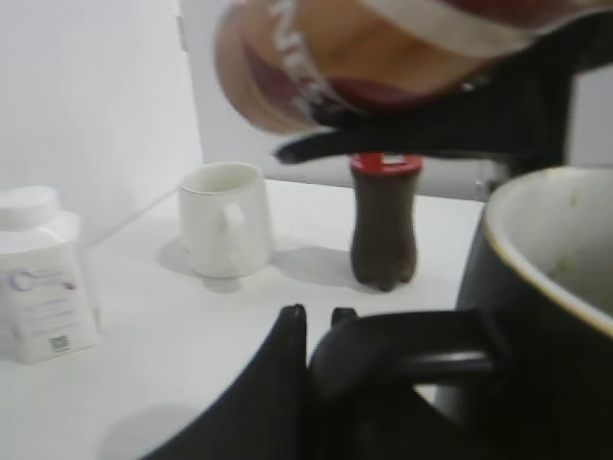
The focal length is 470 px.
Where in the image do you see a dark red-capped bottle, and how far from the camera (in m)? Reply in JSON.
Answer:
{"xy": [384, 225], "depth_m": 0.407}

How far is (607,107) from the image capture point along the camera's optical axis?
53.0cm

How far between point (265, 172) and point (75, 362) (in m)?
0.404

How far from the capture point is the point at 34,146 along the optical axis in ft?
1.466

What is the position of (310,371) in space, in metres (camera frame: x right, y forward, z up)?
(0.001, 0.081, -0.027)

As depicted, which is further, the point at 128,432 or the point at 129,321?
the point at 129,321

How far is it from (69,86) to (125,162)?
0.112 metres

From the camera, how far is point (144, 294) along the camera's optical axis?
436 mm

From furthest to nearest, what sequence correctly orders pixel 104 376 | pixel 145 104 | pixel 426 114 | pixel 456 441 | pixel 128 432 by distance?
1. pixel 145 104
2. pixel 104 376
3. pixel 128 432
4. pixel 426 114
5. pixel 456 441

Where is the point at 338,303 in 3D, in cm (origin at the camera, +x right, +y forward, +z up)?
(2.8, 41.4, -7.9)

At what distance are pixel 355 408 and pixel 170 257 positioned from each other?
44.9 cm

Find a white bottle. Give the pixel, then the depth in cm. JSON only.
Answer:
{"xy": [38, 279], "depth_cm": 33.6}

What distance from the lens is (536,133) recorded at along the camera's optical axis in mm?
142

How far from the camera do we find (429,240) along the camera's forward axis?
50.9 centimetres

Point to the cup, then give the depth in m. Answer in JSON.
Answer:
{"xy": [545, 308], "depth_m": 0.065}

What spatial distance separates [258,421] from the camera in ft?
0.229

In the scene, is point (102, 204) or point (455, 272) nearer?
point (455, 272)

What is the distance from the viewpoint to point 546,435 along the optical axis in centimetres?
6.8

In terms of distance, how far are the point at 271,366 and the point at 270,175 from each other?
0.624 metres

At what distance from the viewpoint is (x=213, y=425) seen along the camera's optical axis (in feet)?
0.225

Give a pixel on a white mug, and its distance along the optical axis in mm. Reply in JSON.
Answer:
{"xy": [224, 221], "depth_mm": 428}
